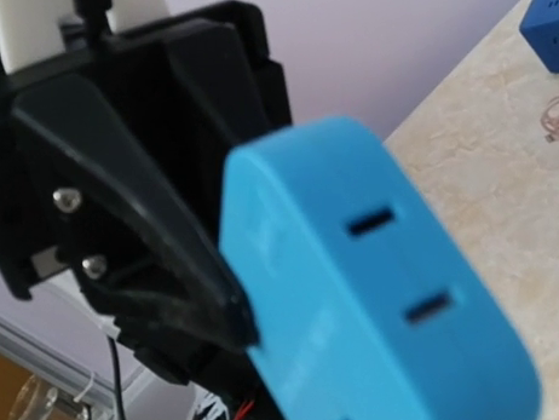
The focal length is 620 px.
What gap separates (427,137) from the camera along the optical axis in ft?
2.043

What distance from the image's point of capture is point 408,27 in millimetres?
687

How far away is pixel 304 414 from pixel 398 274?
0.046m

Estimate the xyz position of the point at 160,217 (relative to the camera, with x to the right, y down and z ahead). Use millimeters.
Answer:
(-23, 1, 118)

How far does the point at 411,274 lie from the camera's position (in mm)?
68

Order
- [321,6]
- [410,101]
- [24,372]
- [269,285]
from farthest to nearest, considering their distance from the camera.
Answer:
[24,372], [410,101], [321,6], [269,285]

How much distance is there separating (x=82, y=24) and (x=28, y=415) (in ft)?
2.528

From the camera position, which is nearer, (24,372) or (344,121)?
(344,121)

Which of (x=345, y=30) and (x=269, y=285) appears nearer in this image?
(x=269, y=285)

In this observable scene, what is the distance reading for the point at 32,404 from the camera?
80.1 cm

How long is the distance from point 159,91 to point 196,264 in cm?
7.0

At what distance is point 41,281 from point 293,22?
53.7 centimetres

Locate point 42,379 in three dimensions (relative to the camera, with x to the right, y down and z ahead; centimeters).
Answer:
(-32.7, 23.1, 80.6)

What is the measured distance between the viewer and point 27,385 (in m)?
0.844

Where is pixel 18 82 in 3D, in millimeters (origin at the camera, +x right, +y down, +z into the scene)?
(-67, -33, 151)

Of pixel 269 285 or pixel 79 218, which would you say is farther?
pixel 79 218

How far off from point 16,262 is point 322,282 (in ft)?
0.416

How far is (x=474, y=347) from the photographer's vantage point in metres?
0.064

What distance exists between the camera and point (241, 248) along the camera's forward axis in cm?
9.9

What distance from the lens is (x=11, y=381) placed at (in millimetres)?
1472

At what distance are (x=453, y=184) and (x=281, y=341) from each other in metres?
0.469

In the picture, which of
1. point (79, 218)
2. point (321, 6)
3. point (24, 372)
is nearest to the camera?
point (79, 218)

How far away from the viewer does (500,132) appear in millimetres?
533
